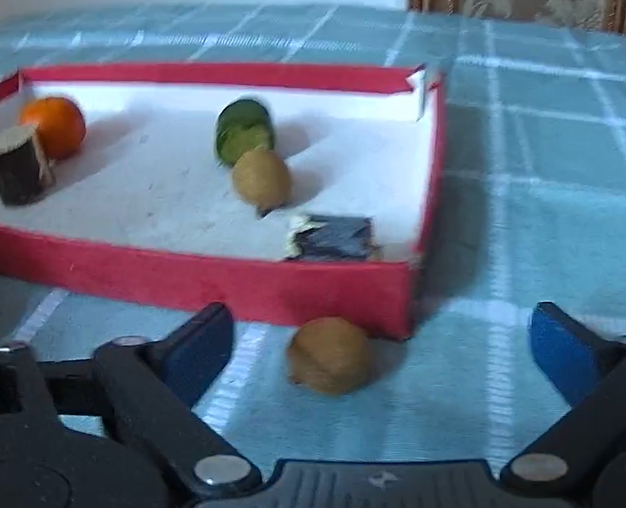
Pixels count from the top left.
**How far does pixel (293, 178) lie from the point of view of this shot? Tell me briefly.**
It's about 28.1 centimetres away.

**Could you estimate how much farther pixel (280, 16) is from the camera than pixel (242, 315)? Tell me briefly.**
It's 36.9 centimetres deeper.

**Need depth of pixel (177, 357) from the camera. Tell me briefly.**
That's 10.3 centimetres.

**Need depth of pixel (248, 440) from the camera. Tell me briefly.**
It's 16.2 centimetres away.

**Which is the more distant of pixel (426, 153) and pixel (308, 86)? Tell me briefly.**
Farther: pixel (308, 86)

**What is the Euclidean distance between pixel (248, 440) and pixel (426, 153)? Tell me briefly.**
Somewhere around 18.7 centimetres.

